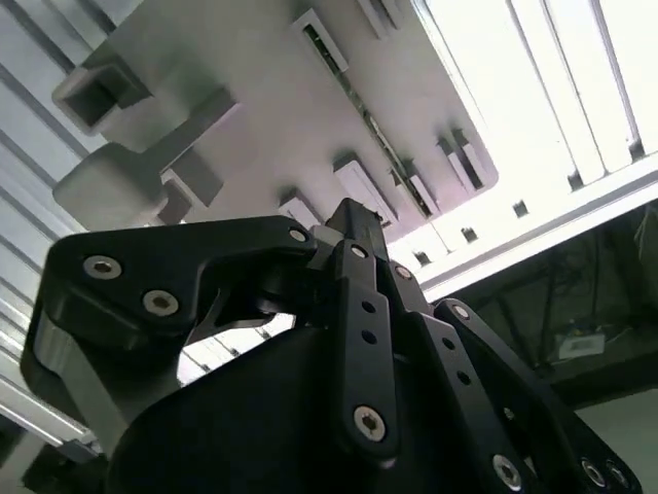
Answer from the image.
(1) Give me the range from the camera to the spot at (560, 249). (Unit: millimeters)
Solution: Close to 1204 millimeters.
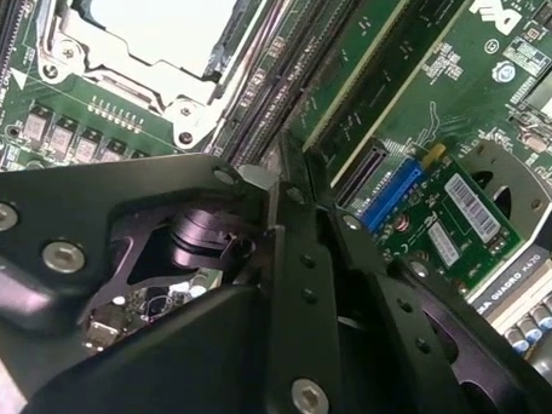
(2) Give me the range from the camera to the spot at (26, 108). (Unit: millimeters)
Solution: Close to 182 millimeters.
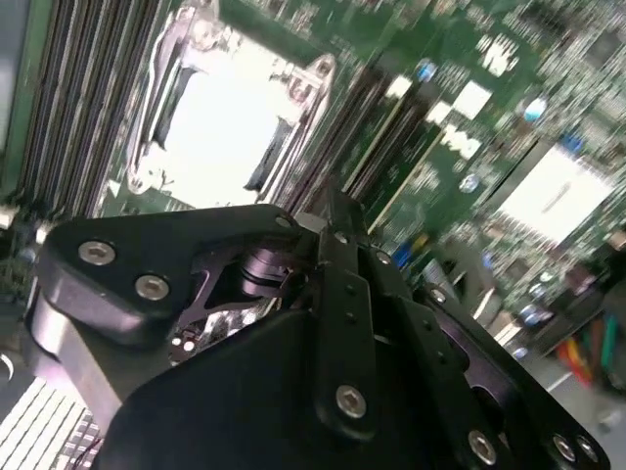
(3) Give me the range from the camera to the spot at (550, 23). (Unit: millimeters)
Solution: Close to 163 millimeters.
